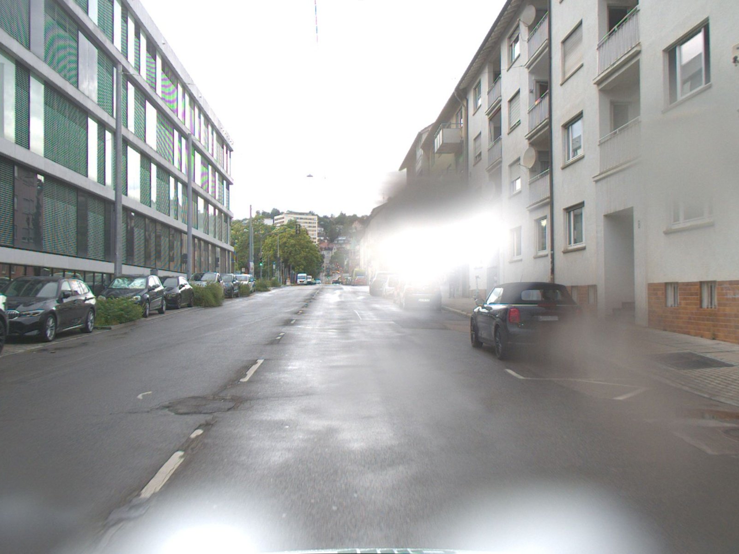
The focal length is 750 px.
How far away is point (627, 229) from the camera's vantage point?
21.1 metres

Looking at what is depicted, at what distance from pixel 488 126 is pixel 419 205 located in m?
25.8

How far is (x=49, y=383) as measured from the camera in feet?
34.9

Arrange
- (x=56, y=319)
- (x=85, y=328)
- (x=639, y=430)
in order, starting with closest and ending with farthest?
1. (x=639, y=430)
2. (x=56, y=319)
3. (x=85, y=328)

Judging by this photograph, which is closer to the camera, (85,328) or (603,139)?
(85,328)

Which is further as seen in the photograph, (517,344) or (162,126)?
(162,126)

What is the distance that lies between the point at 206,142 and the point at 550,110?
46185 mm

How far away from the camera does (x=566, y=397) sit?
9792 millimetres

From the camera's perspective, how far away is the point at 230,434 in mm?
7047

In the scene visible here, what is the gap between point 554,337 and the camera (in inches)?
556

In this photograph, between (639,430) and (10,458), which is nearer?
(10,458)

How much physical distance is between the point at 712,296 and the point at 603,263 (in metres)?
5.93

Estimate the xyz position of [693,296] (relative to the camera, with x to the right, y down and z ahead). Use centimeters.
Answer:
(717, 42, 1664)

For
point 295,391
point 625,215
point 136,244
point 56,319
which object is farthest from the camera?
point 136,244

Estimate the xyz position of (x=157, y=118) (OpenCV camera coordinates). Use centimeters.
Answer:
(-1404, -1003, 4911)

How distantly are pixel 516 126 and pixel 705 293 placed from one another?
57.2 feet

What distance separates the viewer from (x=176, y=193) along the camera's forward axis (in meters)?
55.0

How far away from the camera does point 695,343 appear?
47.6ft

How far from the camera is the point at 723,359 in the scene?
12465mm

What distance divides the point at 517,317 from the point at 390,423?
6975 millimetres

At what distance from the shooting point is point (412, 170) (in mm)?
74328

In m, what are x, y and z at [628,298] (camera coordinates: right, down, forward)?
(7.28, 0.59, 21.10)

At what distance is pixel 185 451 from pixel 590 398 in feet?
18.1
